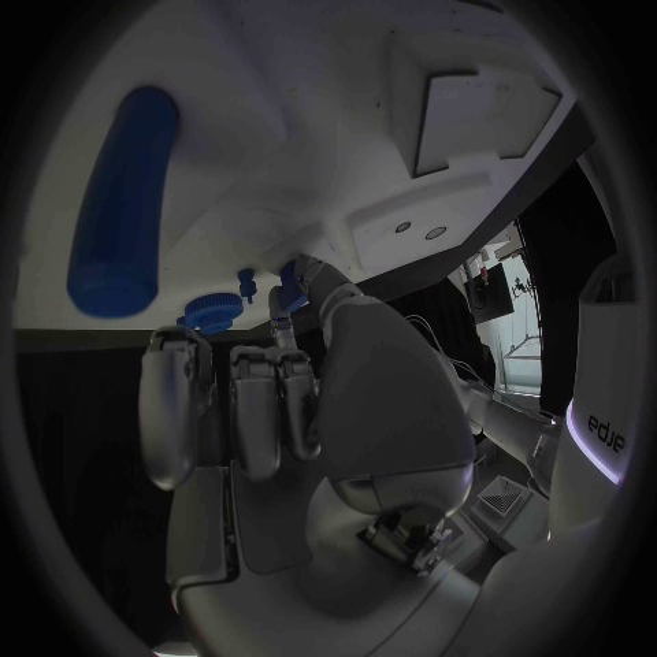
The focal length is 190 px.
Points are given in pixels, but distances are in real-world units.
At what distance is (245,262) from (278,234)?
0.034 metres

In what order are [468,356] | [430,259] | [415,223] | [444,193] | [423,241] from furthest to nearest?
[468,356]
[430,259]
[423,241]
[415,223]
[444,193]

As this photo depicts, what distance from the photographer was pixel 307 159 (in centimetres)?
6.5

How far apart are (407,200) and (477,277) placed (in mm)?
1669

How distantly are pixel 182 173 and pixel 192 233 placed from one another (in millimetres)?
47

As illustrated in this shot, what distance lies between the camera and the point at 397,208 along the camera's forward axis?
0.349 feet

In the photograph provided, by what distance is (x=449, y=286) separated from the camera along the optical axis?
1.210 metres

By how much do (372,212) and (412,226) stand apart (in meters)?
0.044

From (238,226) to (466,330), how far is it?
4.972ft

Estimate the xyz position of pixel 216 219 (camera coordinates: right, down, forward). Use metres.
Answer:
(-0.053, -0.043, 0.076)

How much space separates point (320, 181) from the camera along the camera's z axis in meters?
0.079

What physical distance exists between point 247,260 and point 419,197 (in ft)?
0.411

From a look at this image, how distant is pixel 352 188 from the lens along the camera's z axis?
0.089 m

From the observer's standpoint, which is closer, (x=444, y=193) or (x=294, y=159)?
(x=294, y=159)

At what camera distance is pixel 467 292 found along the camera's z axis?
4.231 ft

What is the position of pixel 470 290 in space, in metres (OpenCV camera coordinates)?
(1.239, -0.257, 1.258)

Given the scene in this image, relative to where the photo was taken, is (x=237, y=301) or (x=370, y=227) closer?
(x=370, y=227)

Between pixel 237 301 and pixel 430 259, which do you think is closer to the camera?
pixel 237 301

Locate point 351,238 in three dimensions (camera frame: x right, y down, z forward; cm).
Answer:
(2.2, -5.8, 14.2)

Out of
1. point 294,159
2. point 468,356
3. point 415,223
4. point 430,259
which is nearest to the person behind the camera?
point 294,159

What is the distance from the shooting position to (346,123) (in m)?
0.053

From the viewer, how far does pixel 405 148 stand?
0.053 m

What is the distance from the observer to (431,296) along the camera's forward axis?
121.3cm
